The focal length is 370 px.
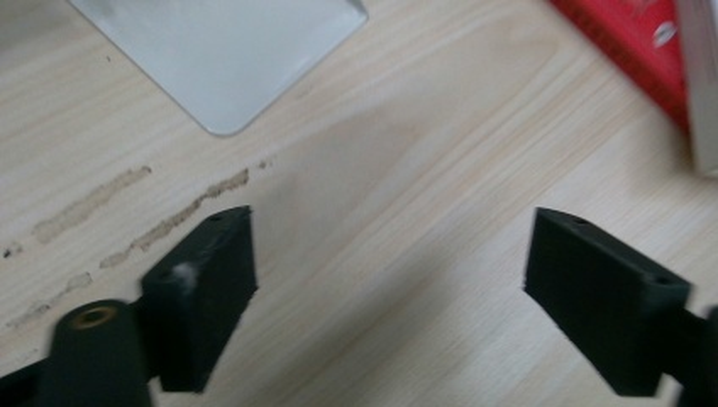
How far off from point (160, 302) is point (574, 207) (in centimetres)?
14.8

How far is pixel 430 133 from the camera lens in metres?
0.15

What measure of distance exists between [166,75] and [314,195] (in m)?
0.08

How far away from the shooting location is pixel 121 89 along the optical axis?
0.479 feet

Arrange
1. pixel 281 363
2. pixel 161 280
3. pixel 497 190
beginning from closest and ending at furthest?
pixel 161 280
pixel 281 363
pixel 497 190

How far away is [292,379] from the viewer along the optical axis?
0.12 metres

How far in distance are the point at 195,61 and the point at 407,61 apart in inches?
3.50

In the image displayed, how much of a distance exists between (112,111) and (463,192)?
142 millimetres

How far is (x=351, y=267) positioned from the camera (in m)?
0.13

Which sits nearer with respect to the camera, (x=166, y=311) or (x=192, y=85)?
(x=166, y=311)

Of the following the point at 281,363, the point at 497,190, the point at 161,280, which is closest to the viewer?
the point at 161,280

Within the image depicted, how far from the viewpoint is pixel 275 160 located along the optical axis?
14.2 centimetres

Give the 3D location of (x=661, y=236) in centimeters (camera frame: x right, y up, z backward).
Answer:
(12.1, -1.3, -14.5)

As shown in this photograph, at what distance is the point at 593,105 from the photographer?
0.16 m

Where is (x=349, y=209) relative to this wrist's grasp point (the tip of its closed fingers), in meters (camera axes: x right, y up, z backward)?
(-0.014, 0.004, -0.027)

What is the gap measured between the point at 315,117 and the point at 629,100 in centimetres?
13.8

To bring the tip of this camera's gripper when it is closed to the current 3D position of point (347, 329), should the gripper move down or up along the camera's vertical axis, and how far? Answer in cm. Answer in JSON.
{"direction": "down", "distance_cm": 3.8}

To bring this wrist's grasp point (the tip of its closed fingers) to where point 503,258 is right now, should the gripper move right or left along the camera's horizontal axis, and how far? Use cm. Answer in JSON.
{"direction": "right", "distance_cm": 4.5}

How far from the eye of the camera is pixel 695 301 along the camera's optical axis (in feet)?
0.46

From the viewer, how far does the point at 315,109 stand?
0.15m

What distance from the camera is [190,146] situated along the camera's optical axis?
142 millimetres

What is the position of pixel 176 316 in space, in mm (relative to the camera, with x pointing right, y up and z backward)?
(-32, -20, -65)

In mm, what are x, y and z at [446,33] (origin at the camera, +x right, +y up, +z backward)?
(40, 76, -164)

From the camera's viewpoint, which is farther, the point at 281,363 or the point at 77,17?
the point at 77,17

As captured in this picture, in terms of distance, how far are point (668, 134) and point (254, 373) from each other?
0.635 feet

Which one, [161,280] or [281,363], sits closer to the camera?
[161,280]

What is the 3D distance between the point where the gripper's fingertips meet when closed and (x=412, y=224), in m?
0.03
